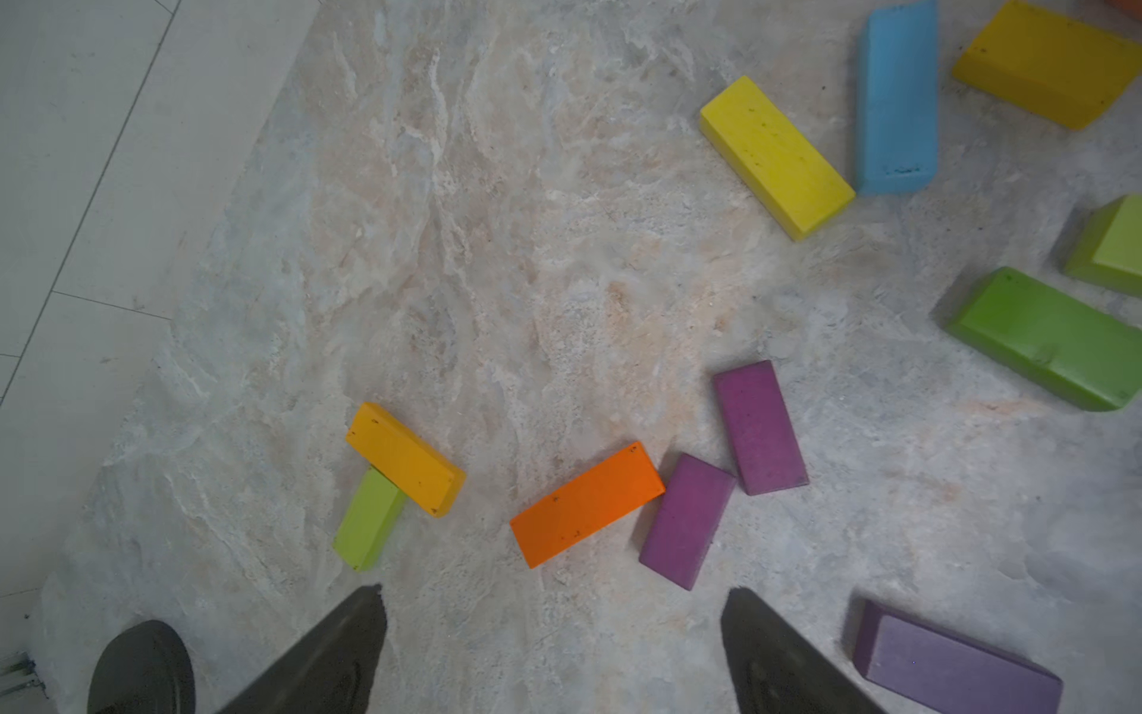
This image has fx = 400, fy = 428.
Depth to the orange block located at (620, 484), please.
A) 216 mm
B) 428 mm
A
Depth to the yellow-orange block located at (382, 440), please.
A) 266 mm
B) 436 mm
A
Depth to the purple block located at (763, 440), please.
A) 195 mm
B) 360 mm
A
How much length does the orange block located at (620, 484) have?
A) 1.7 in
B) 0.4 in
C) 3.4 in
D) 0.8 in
C
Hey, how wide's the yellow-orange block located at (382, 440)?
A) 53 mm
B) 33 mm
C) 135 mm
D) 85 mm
B
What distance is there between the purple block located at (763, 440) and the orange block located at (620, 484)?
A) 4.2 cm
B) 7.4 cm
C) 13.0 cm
B
